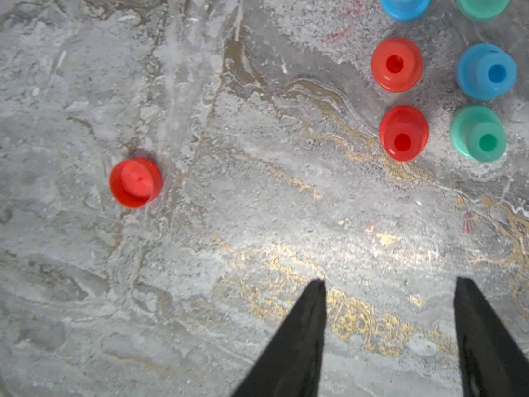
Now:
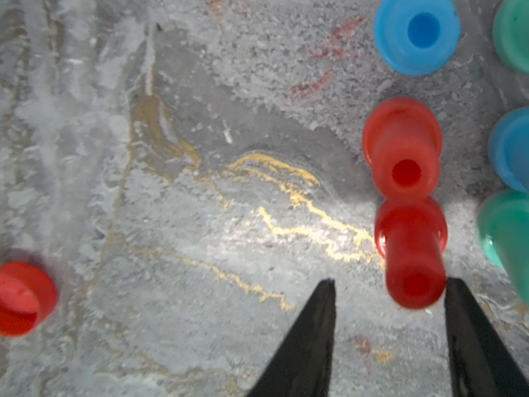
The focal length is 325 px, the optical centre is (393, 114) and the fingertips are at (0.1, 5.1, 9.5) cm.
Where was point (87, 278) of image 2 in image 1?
[183, 171]
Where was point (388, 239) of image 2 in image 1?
[387, 140]
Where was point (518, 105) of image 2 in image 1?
[475, 43]
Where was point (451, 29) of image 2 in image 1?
out of view
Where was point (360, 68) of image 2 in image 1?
[371, 21]
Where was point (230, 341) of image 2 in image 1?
[276, 224]
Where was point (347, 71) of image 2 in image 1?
[362, 24]
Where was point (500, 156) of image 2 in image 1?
[464, 77]
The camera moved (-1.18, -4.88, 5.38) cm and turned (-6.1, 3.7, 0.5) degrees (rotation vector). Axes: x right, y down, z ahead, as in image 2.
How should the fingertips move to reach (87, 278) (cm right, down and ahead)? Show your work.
In image 1: (183, 171)
Lens distortion: small
Without the rotation = (183, 171) rotated by (6.1, -3.7, -0.5) degrees = (155, 140)
Parallax in y = 140 - 278 = -138 px
Pixels from centre = 140 - 114 = 26 px
Depth = (focal length * move down - pixels from centre * move ahead) / parallax = (325 * (-4.88) - 26 * 5.38) / (-138) = (-1586 - 139.88) / (-138) = -1725.88 / (-138) = 12.5 cm
Right of the camera ≈ -11.8 cm
Down from the camera ≈ 5.9 cm
From the fingertips = (right, down, depth) - fingertips = (-11.8, 5.9, 12.5) - (0.1, 5.1, 9.5) = (-11.9, 0.8, 3.0) cm
If I closed now, would that point be between the fingertips? no
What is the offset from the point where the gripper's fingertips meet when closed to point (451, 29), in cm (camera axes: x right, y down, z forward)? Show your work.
In image 1: out of view, so can't triangulate
Depth ≈ 7.6 cm
Right of the camera ≈ 1.3 cm
Down from the camera ≈ -1.8 cm
From the fingertips = (right, down, depth) - fingertips = (1.3, -1.8, 7.6) - (0.1, 5.1, 9.5) = (1.2, -6.9, -1.9) cm
If I closed now, would that point be between the fingertips? no
